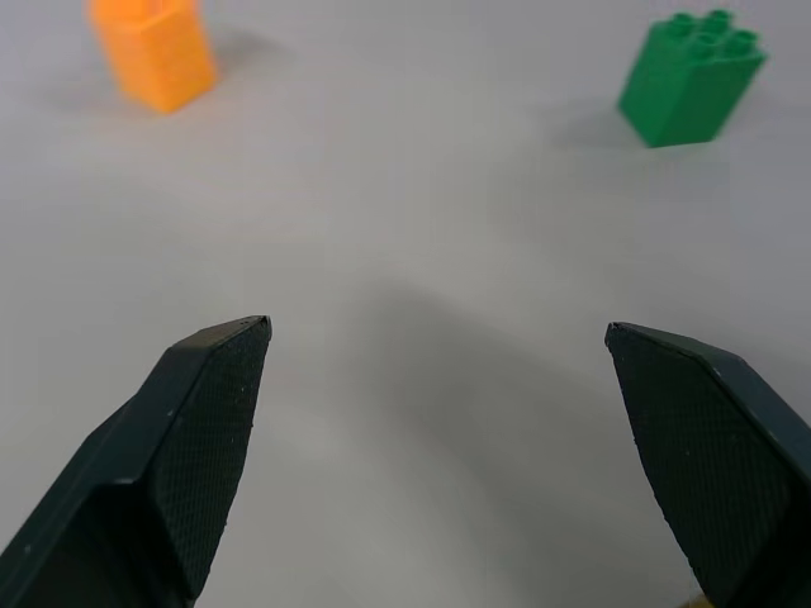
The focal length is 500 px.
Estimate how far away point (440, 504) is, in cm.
11.5
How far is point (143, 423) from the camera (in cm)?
6.1
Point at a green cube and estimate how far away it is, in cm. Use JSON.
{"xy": [697, 66], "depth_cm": 17.8}
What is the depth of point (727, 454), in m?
0.066
